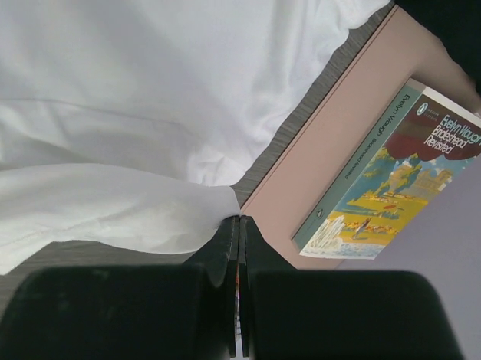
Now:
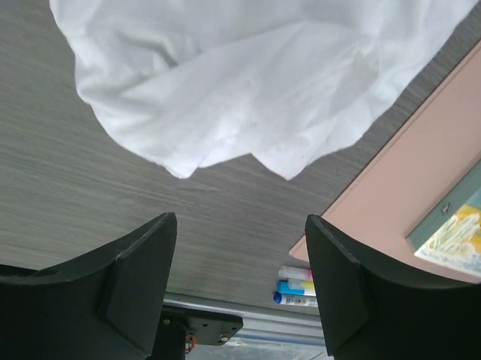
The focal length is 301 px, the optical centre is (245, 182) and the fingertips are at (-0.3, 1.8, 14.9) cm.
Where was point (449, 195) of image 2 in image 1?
[320, 202]
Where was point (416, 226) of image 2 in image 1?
[298, 229]
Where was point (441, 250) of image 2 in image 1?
[319, 247]
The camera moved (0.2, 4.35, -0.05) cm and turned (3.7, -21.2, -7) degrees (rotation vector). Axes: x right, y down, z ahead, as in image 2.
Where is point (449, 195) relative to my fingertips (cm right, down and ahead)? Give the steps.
Same point in image 1: (320, 202)
Lens distortion: small
Without the rotation = (320, 202) rotated by (-3.7, 21.2, 7) degrees = (453, 246)
Parallax in y = 246 - 195 = 51 px
Pixels from centre = 246 - 182 = 64 px
Depth = (focal length · move down - pixels from centre · move ahead) / parallax = (301 · 4.35 - 64 · (-0.05)) / 51 = (1309.35 - (-3.2)) / 51 = 1312.55 / 51 = 25.7 cm
Right of the camera ≈ 17.6 cm
Down from the camera ≈ 1.1 cm
From the fingertips = (right, down, depth) - fingertips = (17.6, 1.1, 25.7) - (-0.3, 1.8, 14.9) = (17.9, -0.7, 10.8) cm
Is that point where the fingertips would close? no
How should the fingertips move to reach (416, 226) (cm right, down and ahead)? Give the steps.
Same point in image 1: (298, 229)
Lens distortion: small
Without the rotation = (298, 229) rotated by (-3.7, 21.2, 7) degrees = (420, 273)
Parallax in y = 273 - 226 = 47 px
Pixels from centre = 273 - 182 = 91 px
Depth = (focal length · move down - pixels from centre · move ahead) / parallax = (301 · 4.35 - 91 · (-0.05)) / 47 = (1309.35 - (-4.55)) / 47 = 1313.9 / 47 = 28.0 cm
Right of the camera ≈ 16.1 cm
Down from the camera ≈ 4.1 cm
From the fingertips = (right, down, depth) - fingertips = (16.1, 4.1, 28.0) - (-0.3, 1.8, 14.9) = (16.4, 2.3, 13.1) cm
Is that point where the fingertips would close? no
